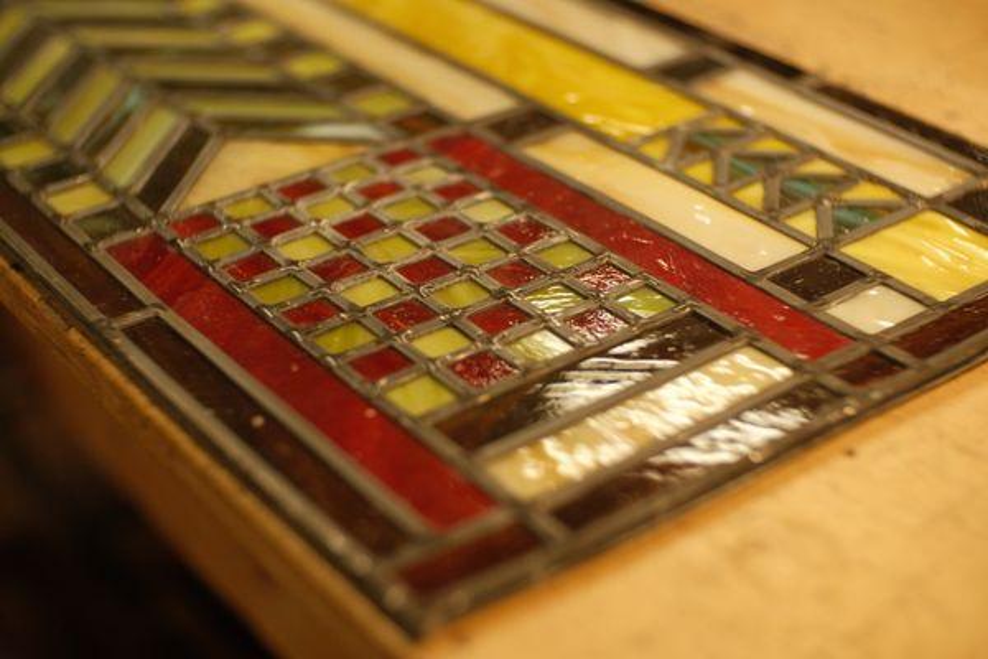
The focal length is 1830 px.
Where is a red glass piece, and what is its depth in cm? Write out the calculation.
Pixel: (647, 247)
Edges: (440, 139), (835, 350)
Apparent span = √((835 − 440)² + (350 − 139)²) = 448 px
Actual span ≈ 14.9 cm
Distance from the camera = focal length × actual span ÷ apparent span = 1830 × 14.9 ÷ 448 = 60.9 cm
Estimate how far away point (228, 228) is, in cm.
62.3
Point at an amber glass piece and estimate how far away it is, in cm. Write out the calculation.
Pixel: (582, 381)
Edges: (450, 437), (717, 328)
Apparent span = √((717 − 450)² + (437 − 328)²) = 288 px
Actual span ≈ 8.6 cm
Distance from the camera = focal length × actual span ÷ apparent span = 1830 × 8.6 ÷ 288 = 54.6 cm
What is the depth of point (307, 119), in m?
0.700
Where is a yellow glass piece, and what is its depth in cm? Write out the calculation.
Pixel: (634, 424)
Edges: (499, 483), (776, 361)
Apparent span = √((776 − 499)² + (483 − 361)²) = 303 px
Actual span ≈ 8.7 cm
Distance from the camera = focal length × actual span ÷ apparent span = 1830 × 8.7 ÷ 303 = 52.5 cm
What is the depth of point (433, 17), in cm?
78.7
